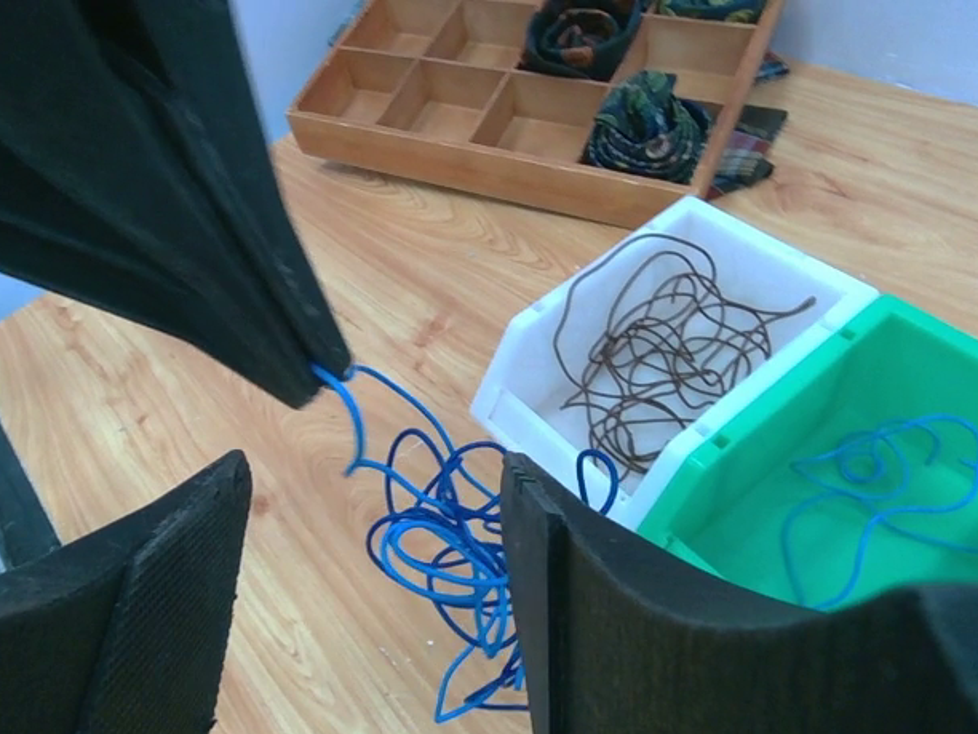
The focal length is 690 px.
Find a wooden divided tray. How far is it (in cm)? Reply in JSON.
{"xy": [417, 107], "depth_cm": 61.2}
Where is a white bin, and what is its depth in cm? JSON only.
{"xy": [771, 275], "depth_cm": 37.9}
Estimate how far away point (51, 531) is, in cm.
47.1
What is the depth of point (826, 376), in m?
0.327
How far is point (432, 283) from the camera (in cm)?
52.6
